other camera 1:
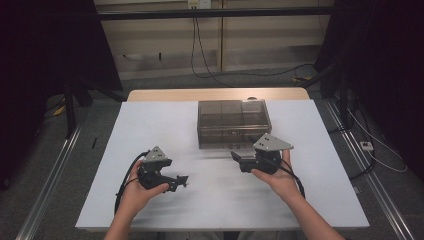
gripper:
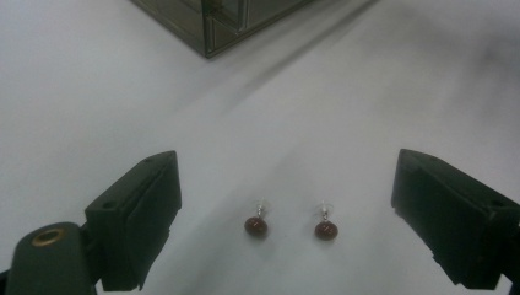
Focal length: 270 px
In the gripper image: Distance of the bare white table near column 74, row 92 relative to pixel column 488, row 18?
398 millimeters

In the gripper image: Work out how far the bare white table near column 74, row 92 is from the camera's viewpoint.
166 millimeters

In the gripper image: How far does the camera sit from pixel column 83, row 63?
179 millimeters

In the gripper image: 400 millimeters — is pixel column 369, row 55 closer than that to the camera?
yep

